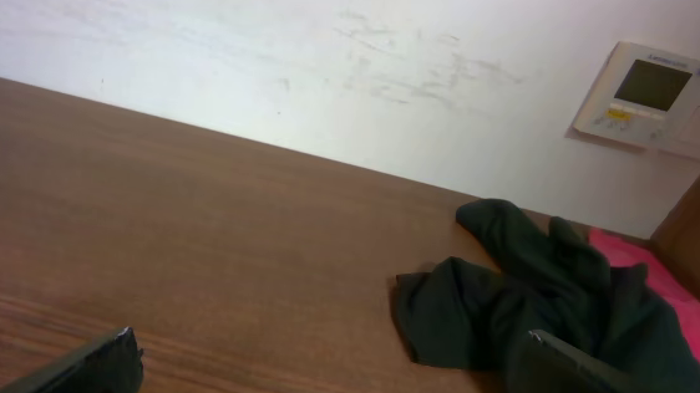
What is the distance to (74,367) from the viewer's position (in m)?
0.068

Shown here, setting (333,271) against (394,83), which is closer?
(333,271)

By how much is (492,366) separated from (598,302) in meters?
0.139

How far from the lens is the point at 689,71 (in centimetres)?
55.4

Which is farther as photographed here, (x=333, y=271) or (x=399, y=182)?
(x=399, y=182)

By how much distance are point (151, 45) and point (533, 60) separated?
529 millimetres

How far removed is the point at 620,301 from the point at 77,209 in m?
0.509

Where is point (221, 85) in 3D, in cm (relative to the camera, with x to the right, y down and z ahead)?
(-18.9, -16.3, 58.3)

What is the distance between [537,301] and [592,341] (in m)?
0.051

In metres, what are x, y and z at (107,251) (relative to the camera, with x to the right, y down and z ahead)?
(-0.210, 0.048, 0.336)

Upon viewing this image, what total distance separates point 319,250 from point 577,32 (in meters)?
0.441

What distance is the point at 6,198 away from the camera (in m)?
0.359

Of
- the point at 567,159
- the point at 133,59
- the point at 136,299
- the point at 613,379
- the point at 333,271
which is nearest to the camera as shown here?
the point at 613,379

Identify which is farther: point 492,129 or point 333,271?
point 492,129

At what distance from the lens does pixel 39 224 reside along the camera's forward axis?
342mm

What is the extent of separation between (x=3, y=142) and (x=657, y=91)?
822 millimetres

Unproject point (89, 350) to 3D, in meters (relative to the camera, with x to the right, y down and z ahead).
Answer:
(-0.050, 0.030, 0.074)

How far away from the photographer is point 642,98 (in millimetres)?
569

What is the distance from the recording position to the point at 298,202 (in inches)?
19.39

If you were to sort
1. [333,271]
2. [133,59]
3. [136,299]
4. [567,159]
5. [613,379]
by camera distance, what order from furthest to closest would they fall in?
[567,159] → [133,59] → [333,271] → [136,299] → [613,379]

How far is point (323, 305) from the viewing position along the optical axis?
351 mm

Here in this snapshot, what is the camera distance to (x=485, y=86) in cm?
57.7

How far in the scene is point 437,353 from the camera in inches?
12.97
